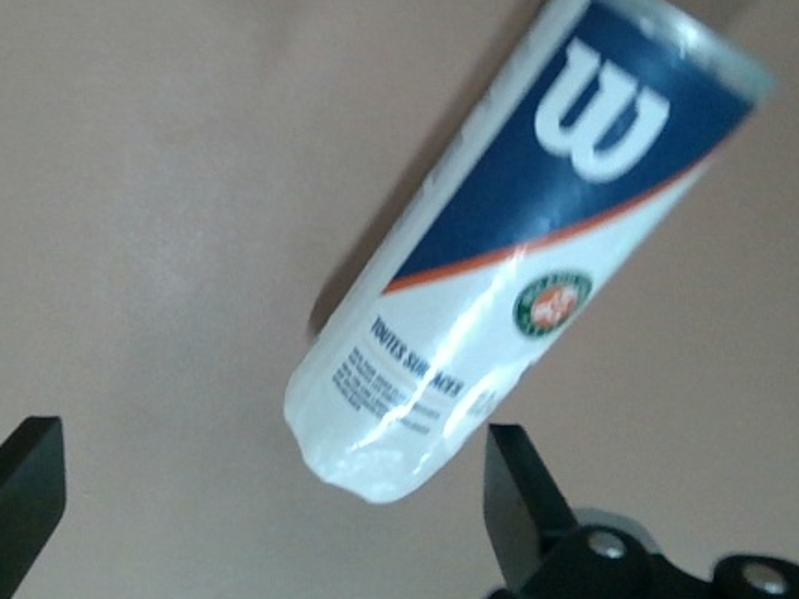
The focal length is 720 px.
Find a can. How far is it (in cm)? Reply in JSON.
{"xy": [616, 95], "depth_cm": 21.1}
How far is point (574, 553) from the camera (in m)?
0.104
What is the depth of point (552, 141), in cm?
22.2
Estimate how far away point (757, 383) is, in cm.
33.8
